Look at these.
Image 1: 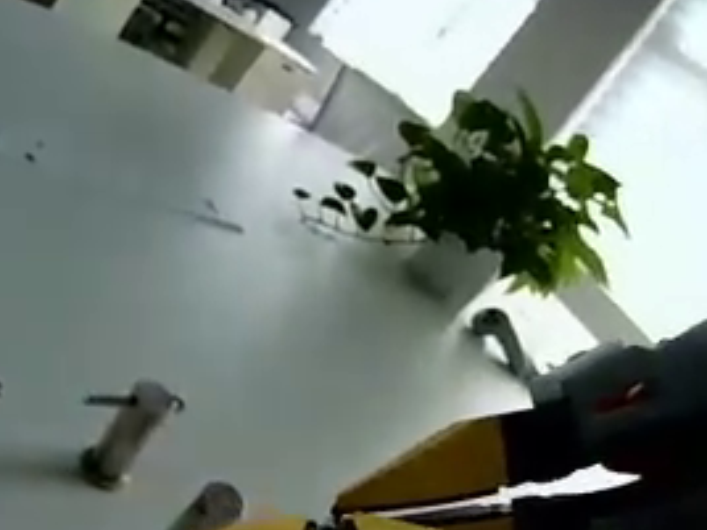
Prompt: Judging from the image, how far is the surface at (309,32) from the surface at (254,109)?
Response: It's about 3.39 m.

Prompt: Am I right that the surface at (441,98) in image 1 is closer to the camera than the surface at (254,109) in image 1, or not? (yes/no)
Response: No.

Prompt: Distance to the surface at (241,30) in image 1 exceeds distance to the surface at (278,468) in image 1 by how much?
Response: The surface at (241,30) in image 1 is 2.77 m farther back.

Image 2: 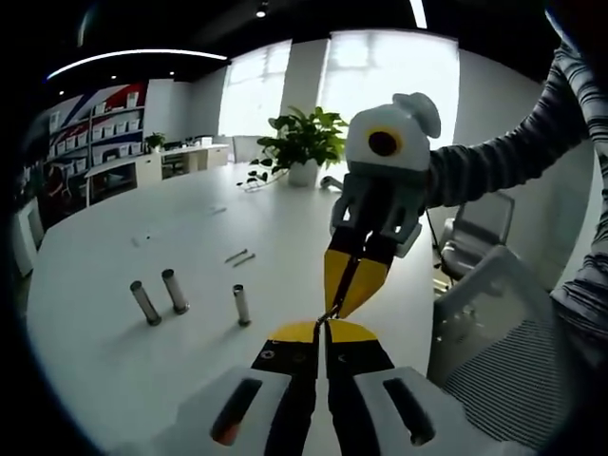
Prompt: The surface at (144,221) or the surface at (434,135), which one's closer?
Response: The surface at (434,135), I think.

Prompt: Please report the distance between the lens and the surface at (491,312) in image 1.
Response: The camera is 0.92 m from the surface at (491,312) in image 1.

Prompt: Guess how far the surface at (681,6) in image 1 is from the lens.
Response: Roughly 2.38 m from the viewpoint.

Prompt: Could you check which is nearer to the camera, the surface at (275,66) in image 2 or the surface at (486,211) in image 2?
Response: The nearer one is the surface at (486,211) in image 2.

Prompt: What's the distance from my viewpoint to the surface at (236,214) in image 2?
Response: Estimated at 0.53 m.

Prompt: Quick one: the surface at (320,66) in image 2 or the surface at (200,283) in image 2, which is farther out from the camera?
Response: The surface at (320,66) in image 2 is further away.

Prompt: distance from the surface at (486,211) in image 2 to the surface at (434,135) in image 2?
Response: Around 1.52 m, point to point.

